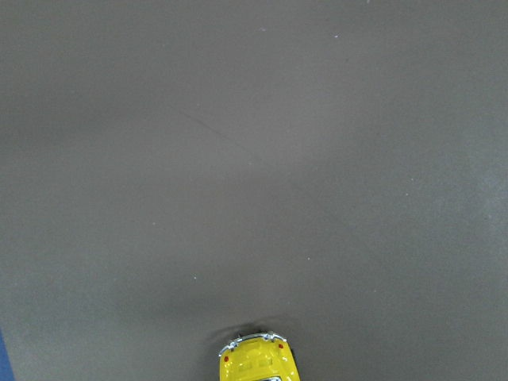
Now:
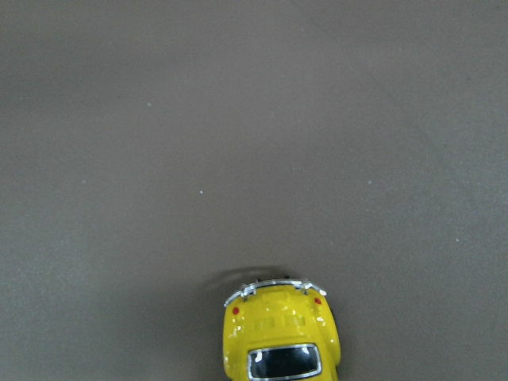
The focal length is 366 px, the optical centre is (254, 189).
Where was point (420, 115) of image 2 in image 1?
[336, 211]
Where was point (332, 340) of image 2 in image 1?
[292, 372]
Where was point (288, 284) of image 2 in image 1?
[260, 337]
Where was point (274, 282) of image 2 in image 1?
[250, 336]
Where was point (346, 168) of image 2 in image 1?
[292, 251]
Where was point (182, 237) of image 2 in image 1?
[187, 309]
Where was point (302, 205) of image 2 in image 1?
[265, 279]
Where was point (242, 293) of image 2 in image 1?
[229, 346]
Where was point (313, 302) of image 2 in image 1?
[278, 347]
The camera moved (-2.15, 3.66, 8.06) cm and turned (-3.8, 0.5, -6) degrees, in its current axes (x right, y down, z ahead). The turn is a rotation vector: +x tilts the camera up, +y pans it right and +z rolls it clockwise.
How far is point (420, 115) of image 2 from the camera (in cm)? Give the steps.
Same point in image 1: (336, 211)
Lens distortion: small
With the camera's turn undone = (336, 211) rotated by (3.8, -0.5, 6) degrees = (331, 195)
Shift in x = 331 − 420 = -89 px
Pixels from centre = 331 − 254 = 77 px
Depth = (focal length × move right − pixels from centre × move ahead) / shift = (366 × (-2.15) − 77 × 8.06) / (-89) = (-786.9 − 620.62) / (-89) = -1407.52 / (-89) = 15.8 cm
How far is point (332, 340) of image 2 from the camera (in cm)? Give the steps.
Same point in image 1: (292, 372)
Lens distortion: small
With the camera's turn undone = (292, 372) rotated by (3.8, -0.5, 6) degrees = (270, 345)
Shift in x = 270 − 332 = -62 px
Pixels from centre = 270 − 254 = 16 px
Depth = (focal length × move right − pixels from centre × move ahead) / shift = (366 × (-2.15) − 16 × 8.06) / (-62) = (-786.9 − 128.96) / (-62) = -915.86 / (-62) = 14.8 cm
